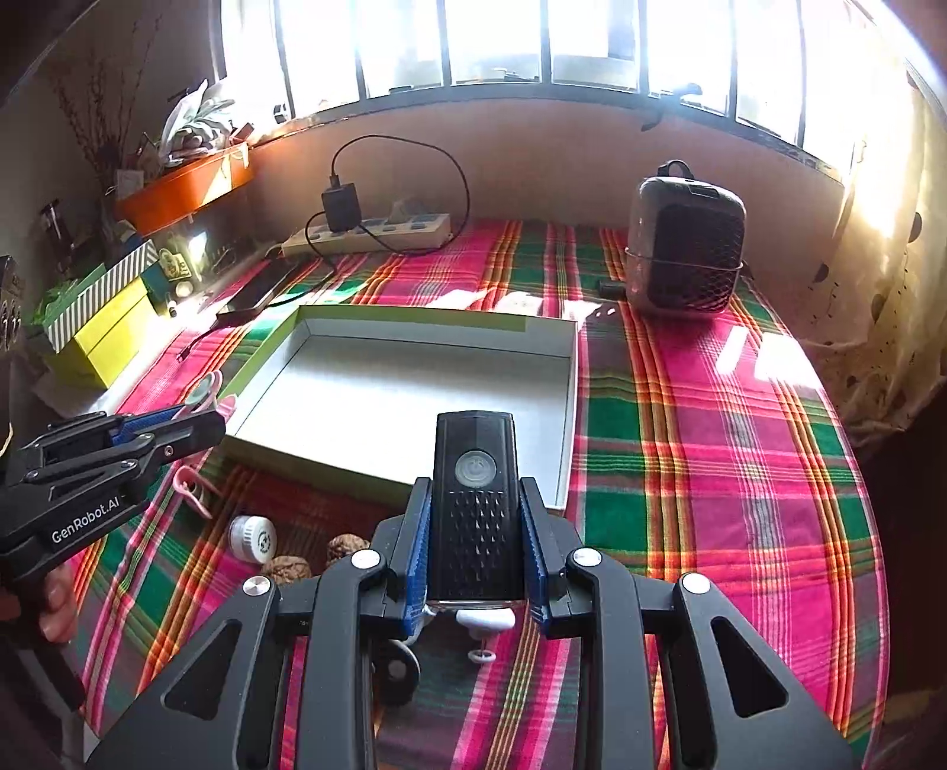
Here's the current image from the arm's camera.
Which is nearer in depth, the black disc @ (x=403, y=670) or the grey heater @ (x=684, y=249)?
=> the black disc
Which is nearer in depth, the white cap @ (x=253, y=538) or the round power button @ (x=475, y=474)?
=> the round power button
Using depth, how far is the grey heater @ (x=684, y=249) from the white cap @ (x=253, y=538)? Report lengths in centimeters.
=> approx. 37.1 cm
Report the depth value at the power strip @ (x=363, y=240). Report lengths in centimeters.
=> approx. 45.0 cm
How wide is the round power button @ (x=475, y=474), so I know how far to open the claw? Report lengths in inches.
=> approx. 0.5 in
